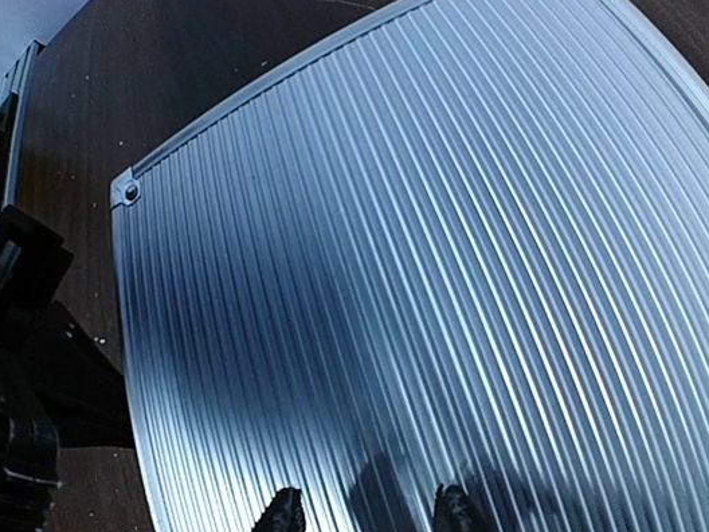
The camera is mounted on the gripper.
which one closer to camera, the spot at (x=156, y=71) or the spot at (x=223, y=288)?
the spot at (x=223, y=288)
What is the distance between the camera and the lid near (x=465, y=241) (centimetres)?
10.6 centimetres
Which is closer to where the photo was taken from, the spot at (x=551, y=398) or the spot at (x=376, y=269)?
the spot at (x=551, y=398)
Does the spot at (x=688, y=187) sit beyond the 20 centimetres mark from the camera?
no
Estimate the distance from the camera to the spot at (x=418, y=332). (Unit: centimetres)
10.5 centimetres
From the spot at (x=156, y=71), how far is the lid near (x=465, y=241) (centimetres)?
29.5 centimetres
